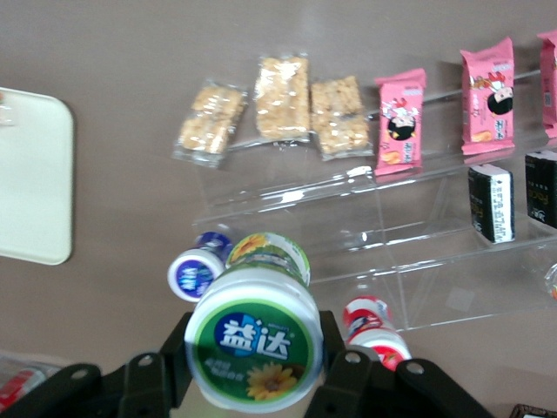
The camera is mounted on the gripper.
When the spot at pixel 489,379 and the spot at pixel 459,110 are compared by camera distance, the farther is the spot at pixel 489,379.
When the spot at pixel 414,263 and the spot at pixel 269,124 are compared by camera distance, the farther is the spot at pixel 414,263.
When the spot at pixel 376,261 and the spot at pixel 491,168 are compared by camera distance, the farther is the spot at pixel 376,261.
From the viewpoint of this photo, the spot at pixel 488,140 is 40.0 centimetres away.
